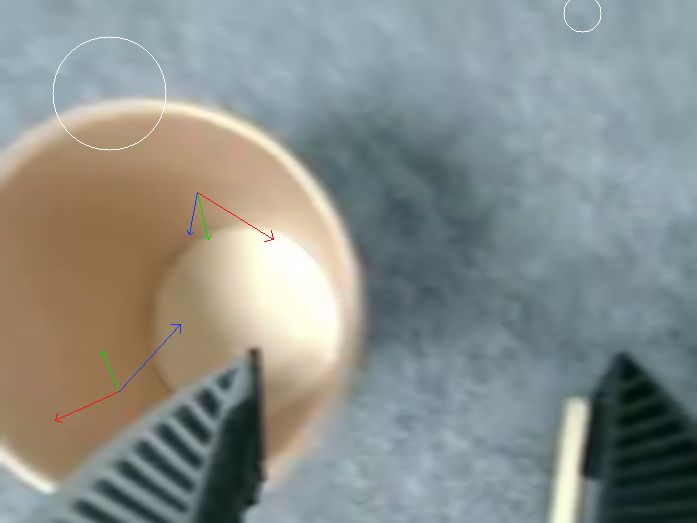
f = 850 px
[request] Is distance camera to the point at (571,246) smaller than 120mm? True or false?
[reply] false
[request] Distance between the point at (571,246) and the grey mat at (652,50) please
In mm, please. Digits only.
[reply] 58
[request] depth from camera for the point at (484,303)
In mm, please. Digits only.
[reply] 232
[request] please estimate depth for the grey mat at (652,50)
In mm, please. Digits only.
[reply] 235
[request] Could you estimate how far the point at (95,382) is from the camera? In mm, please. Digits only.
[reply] 200
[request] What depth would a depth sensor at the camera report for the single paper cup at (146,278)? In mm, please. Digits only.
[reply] 228
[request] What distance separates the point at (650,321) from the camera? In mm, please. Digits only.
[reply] 226
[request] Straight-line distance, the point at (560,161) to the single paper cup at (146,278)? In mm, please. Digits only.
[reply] 116
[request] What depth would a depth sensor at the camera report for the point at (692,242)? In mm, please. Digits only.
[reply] 227
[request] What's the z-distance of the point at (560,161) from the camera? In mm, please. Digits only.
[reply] 233
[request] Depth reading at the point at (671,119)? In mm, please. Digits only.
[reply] 232
